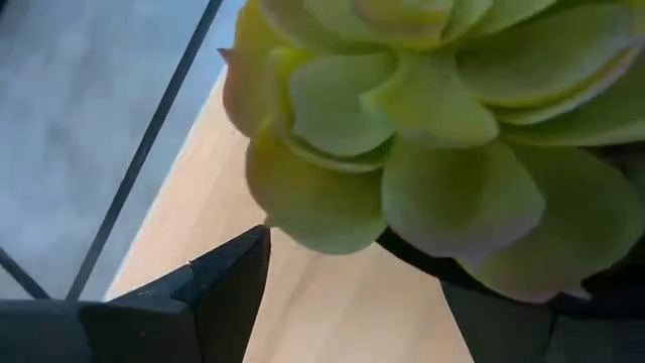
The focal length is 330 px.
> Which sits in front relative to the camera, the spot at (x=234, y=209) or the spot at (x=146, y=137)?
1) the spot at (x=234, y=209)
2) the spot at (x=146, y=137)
1)
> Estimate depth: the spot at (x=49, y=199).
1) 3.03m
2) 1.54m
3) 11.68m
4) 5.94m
2)
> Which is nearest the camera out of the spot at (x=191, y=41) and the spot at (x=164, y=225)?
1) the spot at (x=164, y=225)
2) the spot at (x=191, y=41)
1)
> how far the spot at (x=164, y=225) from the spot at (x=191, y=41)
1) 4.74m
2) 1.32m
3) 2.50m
2)
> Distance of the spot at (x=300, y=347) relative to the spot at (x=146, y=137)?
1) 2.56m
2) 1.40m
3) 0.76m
2)
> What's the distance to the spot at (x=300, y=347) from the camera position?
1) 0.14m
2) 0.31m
2)
